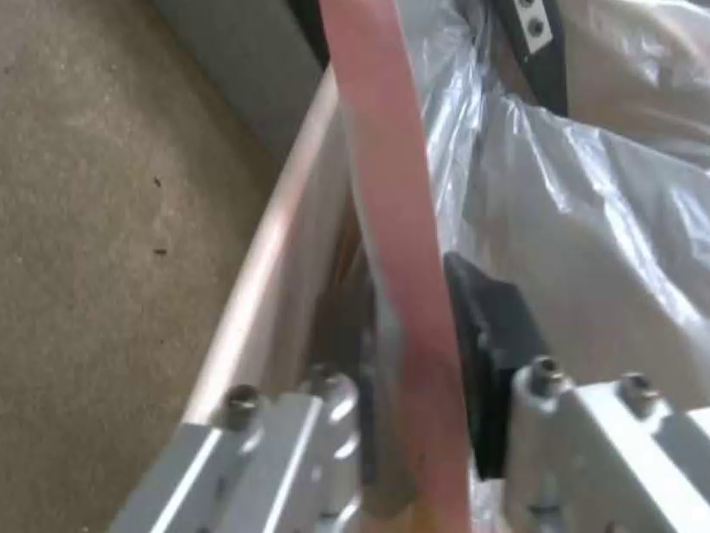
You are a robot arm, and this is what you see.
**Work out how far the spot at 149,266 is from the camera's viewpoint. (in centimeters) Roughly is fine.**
56 centimeters

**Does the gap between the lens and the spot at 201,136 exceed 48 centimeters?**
Yep

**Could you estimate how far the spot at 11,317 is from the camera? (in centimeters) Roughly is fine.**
43 centimeters

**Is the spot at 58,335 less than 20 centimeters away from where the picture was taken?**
Nope

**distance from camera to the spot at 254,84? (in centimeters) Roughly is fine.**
67 centimeters

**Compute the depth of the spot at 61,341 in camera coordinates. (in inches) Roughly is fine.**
18 inches

